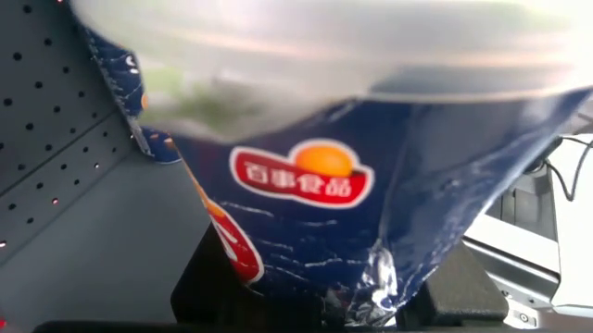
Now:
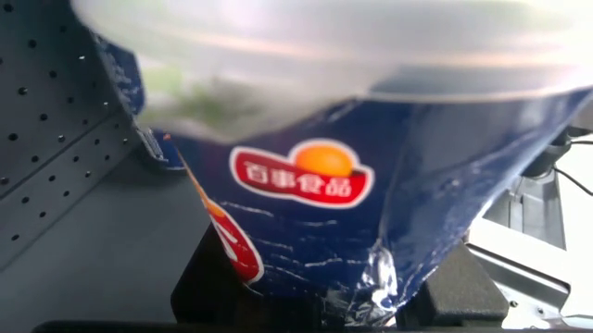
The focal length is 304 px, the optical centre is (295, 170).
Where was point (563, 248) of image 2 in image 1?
[555, 240]
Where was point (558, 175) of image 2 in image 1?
[551, 170]
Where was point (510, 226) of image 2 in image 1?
[502, 218]
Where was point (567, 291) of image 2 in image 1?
[557, 281]
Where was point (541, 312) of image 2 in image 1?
[532, 301]
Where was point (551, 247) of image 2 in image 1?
[543, 239]
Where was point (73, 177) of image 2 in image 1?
[82, 166]
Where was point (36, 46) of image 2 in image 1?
[50, 44]
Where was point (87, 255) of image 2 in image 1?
[94, 238]
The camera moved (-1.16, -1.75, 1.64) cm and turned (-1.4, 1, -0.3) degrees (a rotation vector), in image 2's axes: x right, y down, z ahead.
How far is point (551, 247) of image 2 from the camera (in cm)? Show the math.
In image 1: (543, 239)
Lens distortion: small
Corrected for the turn = (543, 239) rotated by (1.4, -1, 0.3) degrees = (533, 232)
Parallax in x = 533 − 551 = -18 px
Pixels from centre = 533 − 295 = 238 px
Depth = (focal length × move right − pixels from centre × move ahead) / parallax = (304 × (-1.16) − 238 × 1.64) / (-18) = (-352.64 − 390.32) / (-18) = -742.96 / (-18) = 41.3 cm
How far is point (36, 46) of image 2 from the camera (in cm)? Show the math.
In image 1: (50, 44)
Lens distortion: small
Corrected for the turn = (50, 44) rotated by (1.4, -1, 0.3) degrees = (39, 32)
Parallax in y = 32 − 46 = -14 px
Pixels from centre = 32 − 170 = -138 px
Depth = (focal length × move down − pixels from centre × move ahead) / parallax = (304 × (-1.75) − (-138) × 1.64) / (-14) = (-532 − (-226.32)) / (-14) = -305.68 / (-14) = 21.8 cm
